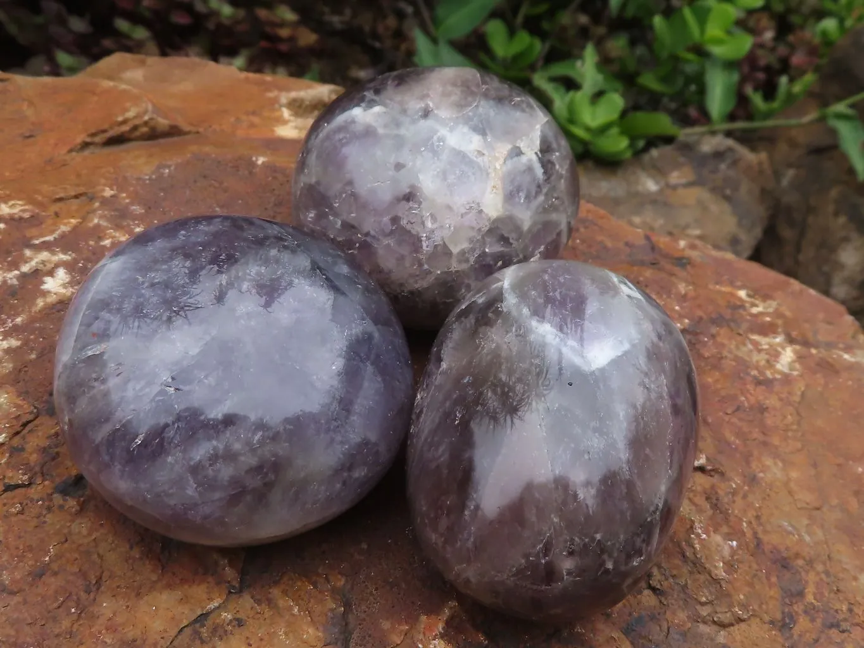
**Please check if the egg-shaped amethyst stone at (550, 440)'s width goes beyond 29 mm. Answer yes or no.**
yes

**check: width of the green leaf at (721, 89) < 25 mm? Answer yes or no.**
yes

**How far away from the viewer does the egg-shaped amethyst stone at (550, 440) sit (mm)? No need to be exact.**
about 208 mm

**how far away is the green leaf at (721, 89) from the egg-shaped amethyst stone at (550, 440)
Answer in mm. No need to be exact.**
about 210 mm

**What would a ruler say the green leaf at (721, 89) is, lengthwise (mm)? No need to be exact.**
about 20 mm

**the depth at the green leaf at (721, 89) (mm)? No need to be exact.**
about 380 mm

